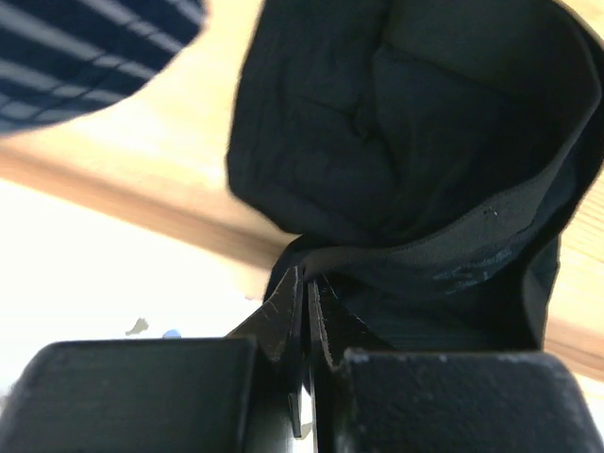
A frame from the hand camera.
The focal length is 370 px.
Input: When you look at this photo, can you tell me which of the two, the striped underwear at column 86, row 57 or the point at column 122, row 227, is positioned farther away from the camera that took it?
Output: point at column 122, row 227
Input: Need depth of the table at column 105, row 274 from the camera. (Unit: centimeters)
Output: 22.6
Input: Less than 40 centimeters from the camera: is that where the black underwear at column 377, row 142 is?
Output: Yes.
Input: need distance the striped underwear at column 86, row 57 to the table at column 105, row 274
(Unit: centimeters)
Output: 12.2
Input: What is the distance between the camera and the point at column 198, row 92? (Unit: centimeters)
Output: 19.9
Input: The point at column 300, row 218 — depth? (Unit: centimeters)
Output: 21.3
